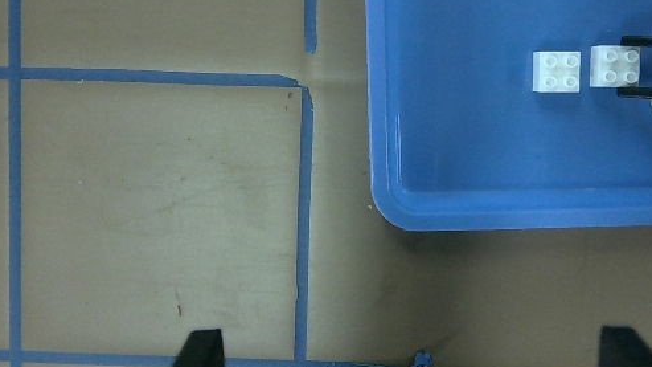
> 0.7 inches of clearance, enough for the block at column 556, row 70? Yes or no?
No
